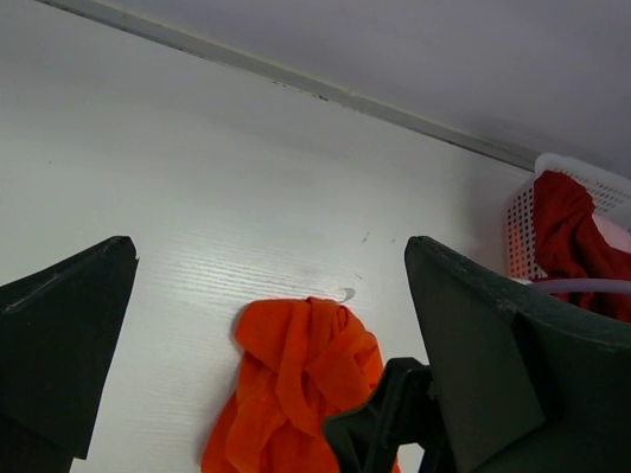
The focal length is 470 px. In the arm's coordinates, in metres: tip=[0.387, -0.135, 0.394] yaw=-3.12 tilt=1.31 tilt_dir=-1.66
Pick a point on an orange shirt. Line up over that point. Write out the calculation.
Orange shirt: at (288, 378)
Spot straight below the gripper: (140, 343)
Gap right in the image ≈ 0.132 m
Gap up in the image ≈ -0.035 m
Image right, in the arm's axes = (cos(yaw), sin(yaw)) = (cos(-3.12), sin(-3.12)) = (-1.000, -0.022)
Image up, in the arm's axes = (-sin(yaw), cos(yaw)) = (0.022, -1.000)
Move = gap right × image right + gap up × image up = 0.132 × (-1.000, -0.022) + (-0.035) × (0.022, -1.000) = (-0.133, 0.032) m
New position = tip + move = (0.387, -0.135) + (-0.133, 0.032) = (0.254, -0.103) m
Length of the move = √((-0.133)² + 0.032²) = 0.137 m
Already lined up (within 0.02 m)? 0.137 ≥ 0.02, so no
